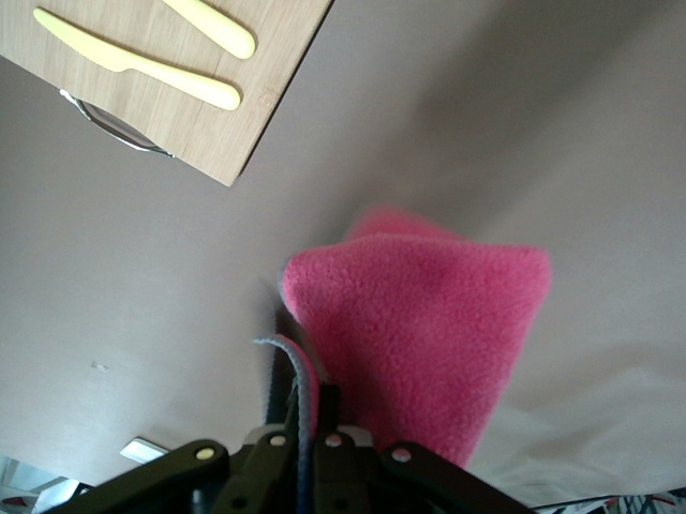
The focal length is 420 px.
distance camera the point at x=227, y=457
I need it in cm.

11.4 centimeters

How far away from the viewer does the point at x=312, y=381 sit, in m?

0.139 meters

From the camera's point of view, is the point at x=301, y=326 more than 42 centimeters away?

no

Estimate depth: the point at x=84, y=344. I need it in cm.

66.9 centimeters

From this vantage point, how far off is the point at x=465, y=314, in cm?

15.7 centimeters

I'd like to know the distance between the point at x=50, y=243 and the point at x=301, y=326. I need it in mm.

503 millimeters

